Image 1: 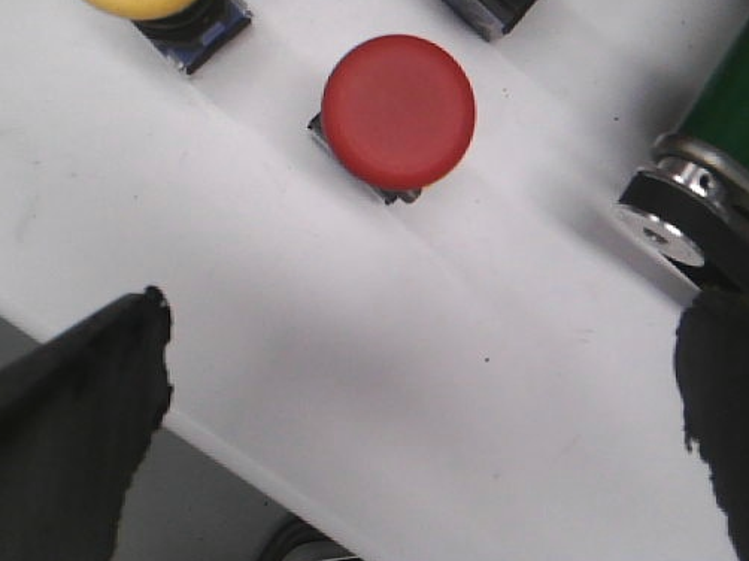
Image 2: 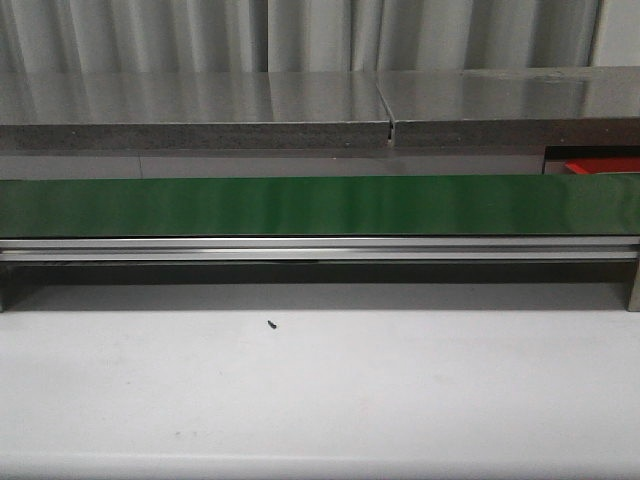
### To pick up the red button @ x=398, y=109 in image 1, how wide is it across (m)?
Approx. 0.038 metres.

